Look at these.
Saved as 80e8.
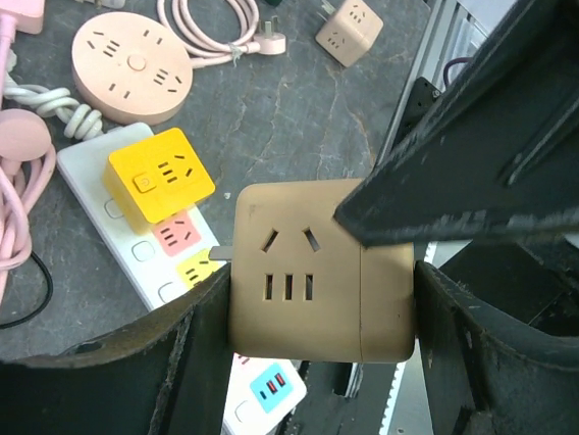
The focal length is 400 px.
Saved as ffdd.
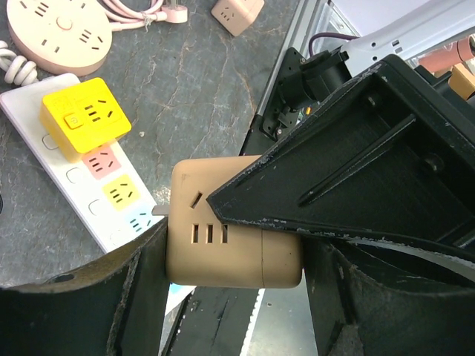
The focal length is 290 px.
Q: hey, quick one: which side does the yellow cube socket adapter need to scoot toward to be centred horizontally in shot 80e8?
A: right
